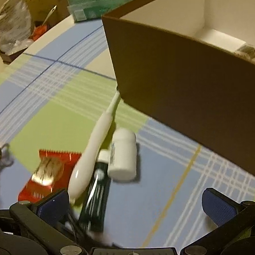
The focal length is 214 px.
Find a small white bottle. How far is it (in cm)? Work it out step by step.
Location: (122, 158)
Opposite edges: (121, 182), (123, 128)
Apparent size = √((123 − 121)² + (182 − 128)²) = 54 px
Physical size ≈ 5.4 cm
Depth = focal length × physical size ÷ apparent size = 214 × 5.4 ÷ 54 = 21.4 cm
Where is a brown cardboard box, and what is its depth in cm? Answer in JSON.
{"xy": [233, 118], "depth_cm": 15.9}
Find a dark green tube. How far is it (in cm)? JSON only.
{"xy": [95, 198], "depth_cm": 19.2}
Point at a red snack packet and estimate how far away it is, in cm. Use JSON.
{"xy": [45, 178], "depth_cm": 18.7}
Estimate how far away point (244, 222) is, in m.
0.071
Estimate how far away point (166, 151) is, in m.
0.223
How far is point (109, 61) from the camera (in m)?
0.325
